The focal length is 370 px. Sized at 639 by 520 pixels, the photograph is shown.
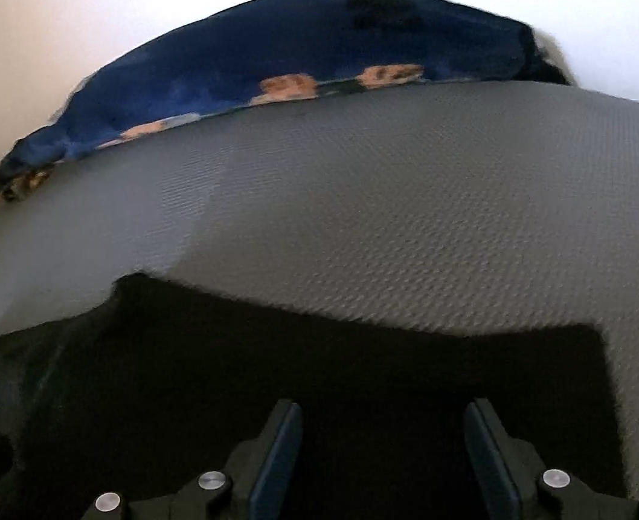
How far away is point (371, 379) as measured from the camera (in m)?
0.15

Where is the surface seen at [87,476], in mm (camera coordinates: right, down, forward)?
(-122, 99, 136)

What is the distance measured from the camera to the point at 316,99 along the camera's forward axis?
14.09 inches

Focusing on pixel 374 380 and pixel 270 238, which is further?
pixel 270 238

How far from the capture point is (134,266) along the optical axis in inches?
10.00

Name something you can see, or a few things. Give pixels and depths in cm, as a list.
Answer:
- pants (385, 361): 15.4 cm

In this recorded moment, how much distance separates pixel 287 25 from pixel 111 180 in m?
0.25

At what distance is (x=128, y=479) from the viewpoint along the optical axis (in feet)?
0.44

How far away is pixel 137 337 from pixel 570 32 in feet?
1.65

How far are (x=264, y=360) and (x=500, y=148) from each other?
0.22 meters

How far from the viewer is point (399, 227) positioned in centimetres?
21.4

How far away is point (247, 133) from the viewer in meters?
0.34

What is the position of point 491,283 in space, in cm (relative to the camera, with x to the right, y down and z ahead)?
(8.6, 1.0, 17.4)

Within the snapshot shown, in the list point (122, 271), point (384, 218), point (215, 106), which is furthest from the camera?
point (215, 106)

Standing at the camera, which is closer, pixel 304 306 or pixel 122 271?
pixel 304 306

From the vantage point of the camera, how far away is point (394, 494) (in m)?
0.11

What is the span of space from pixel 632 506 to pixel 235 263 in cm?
22.2

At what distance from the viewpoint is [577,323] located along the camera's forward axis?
0.15 metres
